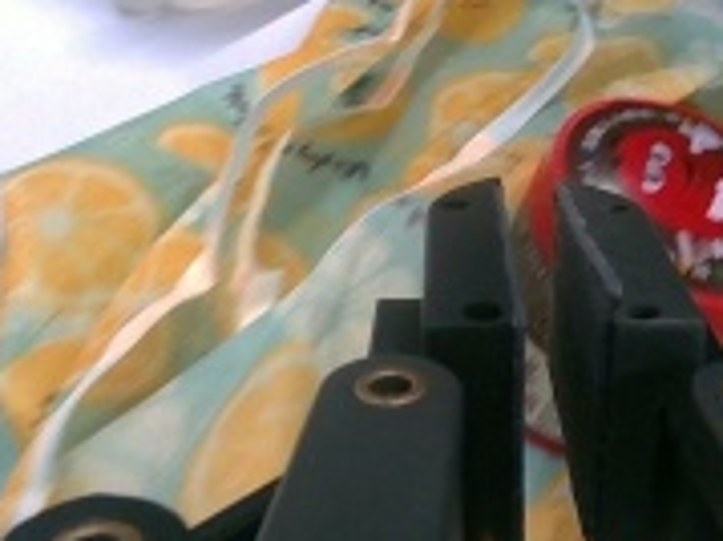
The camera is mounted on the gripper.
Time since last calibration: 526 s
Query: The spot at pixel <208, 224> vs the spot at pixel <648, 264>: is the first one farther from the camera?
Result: Yes.
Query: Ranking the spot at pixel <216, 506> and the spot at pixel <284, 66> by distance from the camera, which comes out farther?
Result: The spot at pixel <284, 66>.
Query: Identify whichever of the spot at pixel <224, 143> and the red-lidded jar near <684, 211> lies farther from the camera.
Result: The spot at pixel <224, 143>.
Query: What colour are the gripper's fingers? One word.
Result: Black
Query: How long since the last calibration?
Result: 526 seconds
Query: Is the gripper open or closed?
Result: Slightly open
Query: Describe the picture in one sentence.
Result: A black gripper is in front of fabric printed with citrus slices, with a round red object on the right.
